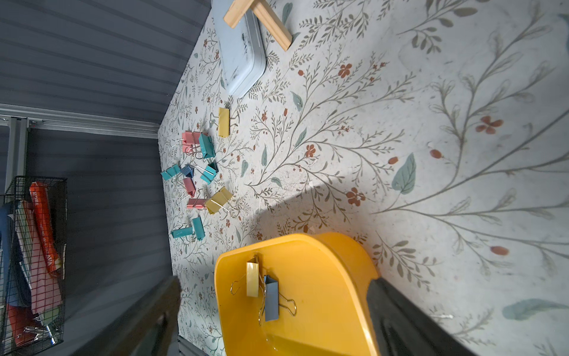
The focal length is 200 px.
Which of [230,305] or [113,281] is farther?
[113,281]

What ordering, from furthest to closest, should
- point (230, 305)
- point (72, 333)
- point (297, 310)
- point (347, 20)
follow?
point (72, 333) → point (230, 305) → point (297, 310) → point (347, 20)

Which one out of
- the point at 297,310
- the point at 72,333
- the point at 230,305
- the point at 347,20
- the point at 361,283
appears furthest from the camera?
the point at 72,333

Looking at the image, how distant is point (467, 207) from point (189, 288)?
0.658 metres

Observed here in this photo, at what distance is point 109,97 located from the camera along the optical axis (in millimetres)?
636

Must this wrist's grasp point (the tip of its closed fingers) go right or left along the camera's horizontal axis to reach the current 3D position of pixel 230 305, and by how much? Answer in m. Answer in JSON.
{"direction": "left", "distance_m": 0.070}

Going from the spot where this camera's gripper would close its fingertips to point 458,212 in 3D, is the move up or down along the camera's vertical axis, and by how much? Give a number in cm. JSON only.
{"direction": "up", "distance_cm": 2.3}

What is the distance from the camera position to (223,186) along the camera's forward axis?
428 millimetres

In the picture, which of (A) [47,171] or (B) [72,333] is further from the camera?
(A) [47,171]

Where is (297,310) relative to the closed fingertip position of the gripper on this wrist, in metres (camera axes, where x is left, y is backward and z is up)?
(-0.028, -0.174, -0.120)

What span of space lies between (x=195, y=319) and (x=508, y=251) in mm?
661

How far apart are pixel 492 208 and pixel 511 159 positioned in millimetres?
32

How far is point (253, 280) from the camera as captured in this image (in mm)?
312

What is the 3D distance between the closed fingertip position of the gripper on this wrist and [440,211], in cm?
14.8

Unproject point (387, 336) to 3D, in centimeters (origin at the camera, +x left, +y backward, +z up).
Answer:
(-4.6, -8.2, -6.2)

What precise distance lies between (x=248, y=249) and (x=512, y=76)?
0.858 feet

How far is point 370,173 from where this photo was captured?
0.199 metres

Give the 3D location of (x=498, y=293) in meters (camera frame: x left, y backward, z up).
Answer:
(-0.153, -0.137, -0.076)

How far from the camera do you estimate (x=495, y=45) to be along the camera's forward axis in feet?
0.444

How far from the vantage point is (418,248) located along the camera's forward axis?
0.170 meters

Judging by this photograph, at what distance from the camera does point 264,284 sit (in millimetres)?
295

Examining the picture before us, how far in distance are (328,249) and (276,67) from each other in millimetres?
248

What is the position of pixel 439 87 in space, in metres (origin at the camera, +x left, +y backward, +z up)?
(-0.130, -0.158, 0.064)

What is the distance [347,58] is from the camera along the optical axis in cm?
21.4

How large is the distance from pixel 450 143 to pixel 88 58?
2.463 ft

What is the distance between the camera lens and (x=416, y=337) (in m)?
0.065

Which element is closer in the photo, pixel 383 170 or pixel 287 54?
pixel 383 170
